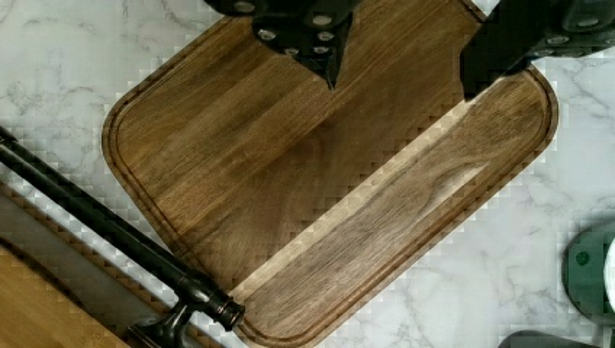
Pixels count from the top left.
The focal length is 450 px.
| the handle at pixel (109,224) compared to the spot at (298,147), nearer | the handle at pixel (109,224) |
| the spot at (208,309) or the tray at pixel (305,189) in front | the spot at (208,309) |
| Distance (the tray at pixel (305,189), the handle at pixel (109,224)) | 176 mm |
| the spot at (443,196) distance from lens | 438 mm |
| the spot at (254,266) distance from lens | 428 mm |
| camera-to-spot at (477,200) distance | 439 mm |
